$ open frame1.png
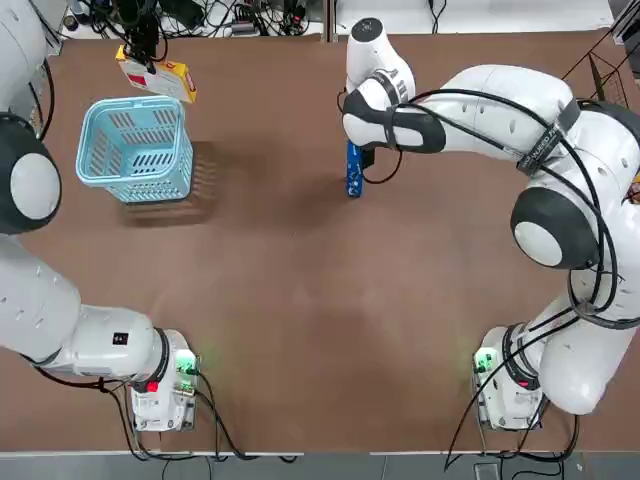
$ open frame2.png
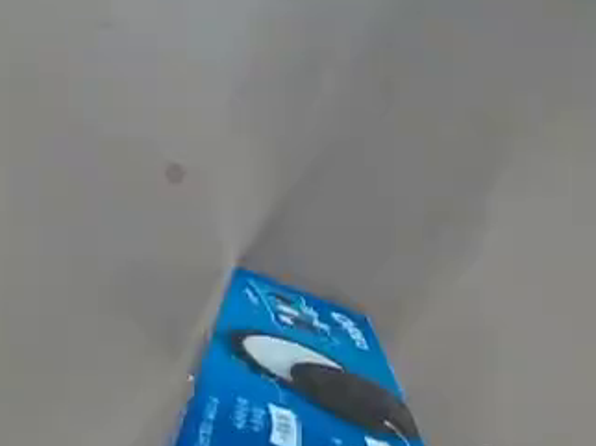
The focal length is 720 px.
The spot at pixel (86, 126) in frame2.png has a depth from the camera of twenty-nine centimetres.
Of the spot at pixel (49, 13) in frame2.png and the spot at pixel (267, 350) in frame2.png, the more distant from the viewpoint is the spot at pixel (49, 13) in frame2.png.
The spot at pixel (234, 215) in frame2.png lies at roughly thirty centimetres from the camera.
